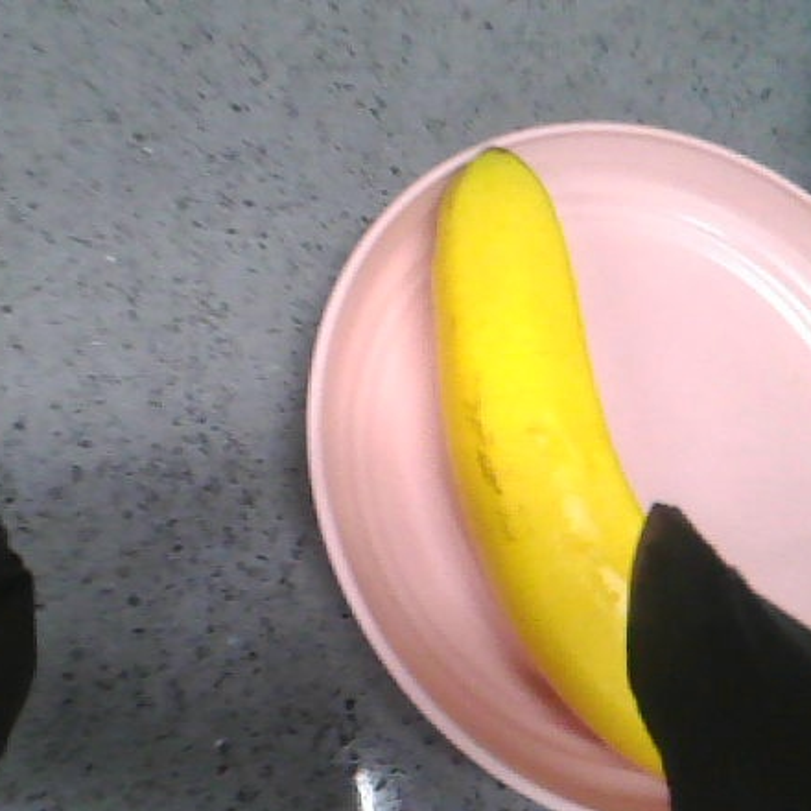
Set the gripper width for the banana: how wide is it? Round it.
4 cm
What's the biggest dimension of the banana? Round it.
15 cm
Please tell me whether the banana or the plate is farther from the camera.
The plate
